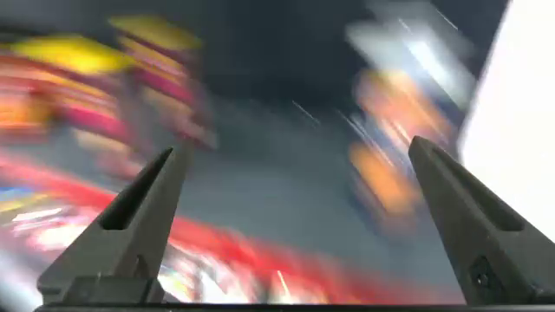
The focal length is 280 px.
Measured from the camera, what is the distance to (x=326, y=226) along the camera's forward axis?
34.2cm

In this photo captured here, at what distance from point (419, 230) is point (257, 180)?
0.723ft

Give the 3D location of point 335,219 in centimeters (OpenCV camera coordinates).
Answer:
(7.3, 7.9, 34.8)

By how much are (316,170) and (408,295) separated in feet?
0.672

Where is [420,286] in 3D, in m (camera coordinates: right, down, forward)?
(0.142, 0.129, 0.277)

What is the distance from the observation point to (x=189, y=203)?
39.8 cm

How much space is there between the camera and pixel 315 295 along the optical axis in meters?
0.296

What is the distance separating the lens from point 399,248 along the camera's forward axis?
30.9cm

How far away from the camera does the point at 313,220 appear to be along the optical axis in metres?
0.351

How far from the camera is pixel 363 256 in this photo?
307 millimetres

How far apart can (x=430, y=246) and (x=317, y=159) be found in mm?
198

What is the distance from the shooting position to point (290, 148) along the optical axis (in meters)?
0.478

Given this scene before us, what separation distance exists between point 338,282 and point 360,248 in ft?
0.151

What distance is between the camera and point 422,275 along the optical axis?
284 millimetres

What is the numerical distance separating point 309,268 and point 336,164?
17.9 cm

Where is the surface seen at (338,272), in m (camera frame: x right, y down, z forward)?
(0.066, 0.124, 0.299)

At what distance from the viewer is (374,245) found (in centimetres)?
31.5
